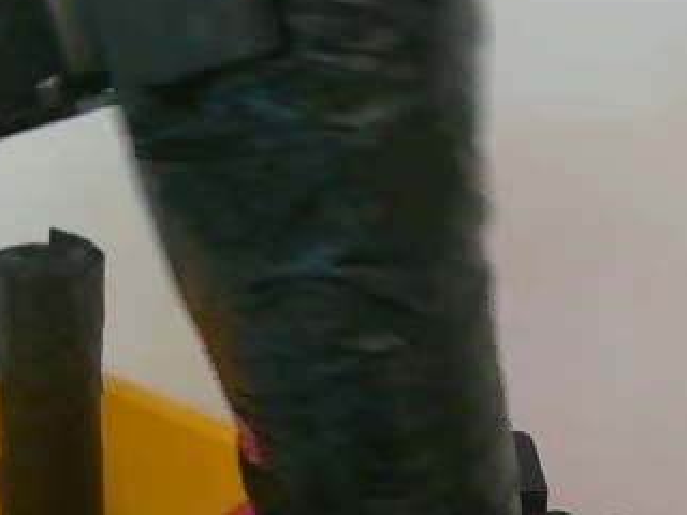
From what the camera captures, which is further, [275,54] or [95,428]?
[95,428]

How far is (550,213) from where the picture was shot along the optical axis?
38.4 cm

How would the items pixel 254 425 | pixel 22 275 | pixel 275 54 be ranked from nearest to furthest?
pixel 275 54 → pixel 254 425 → pixel 22 275

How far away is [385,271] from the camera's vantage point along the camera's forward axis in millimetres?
105

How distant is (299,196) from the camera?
0.332ft

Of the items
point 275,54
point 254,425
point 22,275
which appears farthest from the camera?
point 22,275

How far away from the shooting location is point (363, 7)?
95 millimetres

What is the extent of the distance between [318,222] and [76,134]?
447 mm

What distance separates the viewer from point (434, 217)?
10.4 cm

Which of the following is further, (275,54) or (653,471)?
(653,471)

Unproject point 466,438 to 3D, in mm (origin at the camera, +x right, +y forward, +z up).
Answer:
(17, 118, -25)

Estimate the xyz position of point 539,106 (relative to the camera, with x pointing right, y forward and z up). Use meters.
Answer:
(0.089, 0.382, 0.069)

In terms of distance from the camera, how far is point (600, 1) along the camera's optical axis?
358 millimetres

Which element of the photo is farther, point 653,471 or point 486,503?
point 653,471

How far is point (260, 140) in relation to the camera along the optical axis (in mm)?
100

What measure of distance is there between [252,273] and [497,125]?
1.012ft

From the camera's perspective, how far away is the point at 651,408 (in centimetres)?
37.7

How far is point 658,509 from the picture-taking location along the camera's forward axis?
384mm

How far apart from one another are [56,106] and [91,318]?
0.876 ft

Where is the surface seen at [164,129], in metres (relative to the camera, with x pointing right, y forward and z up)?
(-0.021, 0.099, 0.015)

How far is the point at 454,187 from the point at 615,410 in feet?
1.030

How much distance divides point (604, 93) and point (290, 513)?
0.942 feet

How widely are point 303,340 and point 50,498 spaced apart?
0.299 metres
